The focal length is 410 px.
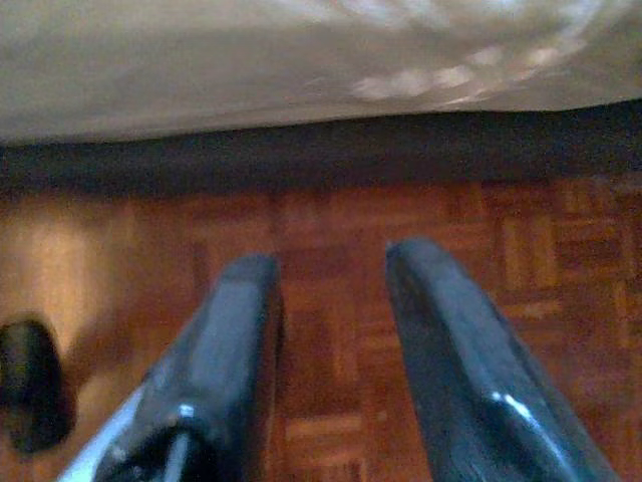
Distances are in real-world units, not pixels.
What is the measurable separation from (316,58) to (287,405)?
0.571m

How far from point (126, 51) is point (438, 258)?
28.6cm

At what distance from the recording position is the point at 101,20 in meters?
0.252

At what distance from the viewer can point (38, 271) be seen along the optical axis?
0.637 m

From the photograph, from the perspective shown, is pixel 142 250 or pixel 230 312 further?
pixel 142 250

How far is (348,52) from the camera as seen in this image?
0.991 ft

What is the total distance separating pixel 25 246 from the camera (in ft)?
2.079

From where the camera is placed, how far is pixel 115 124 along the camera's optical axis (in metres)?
0.379

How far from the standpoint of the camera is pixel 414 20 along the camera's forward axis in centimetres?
27.6

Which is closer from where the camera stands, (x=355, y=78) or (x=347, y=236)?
(x=355, y=78)

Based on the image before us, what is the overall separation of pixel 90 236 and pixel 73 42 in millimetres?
454

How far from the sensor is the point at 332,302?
2.269ft

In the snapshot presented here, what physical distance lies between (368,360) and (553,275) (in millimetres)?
391

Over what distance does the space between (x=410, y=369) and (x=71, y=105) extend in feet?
1.202

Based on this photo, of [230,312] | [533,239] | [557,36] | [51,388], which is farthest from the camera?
[533,239]

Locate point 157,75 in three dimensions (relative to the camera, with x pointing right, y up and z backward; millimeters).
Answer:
(-125, 124, -309)

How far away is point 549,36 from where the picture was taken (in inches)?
11.80

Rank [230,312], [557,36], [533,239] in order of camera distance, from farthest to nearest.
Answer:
[533,239] → [557,36] → [230,312]

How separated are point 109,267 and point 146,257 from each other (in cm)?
6.0

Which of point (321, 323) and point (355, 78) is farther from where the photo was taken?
point (321, 323)

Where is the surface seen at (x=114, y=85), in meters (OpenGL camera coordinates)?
(-0.162, 0.119, -0.316)

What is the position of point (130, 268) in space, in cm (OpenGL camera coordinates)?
(-30.9, -5.2, -65.5)

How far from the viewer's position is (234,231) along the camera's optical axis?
0.677 m
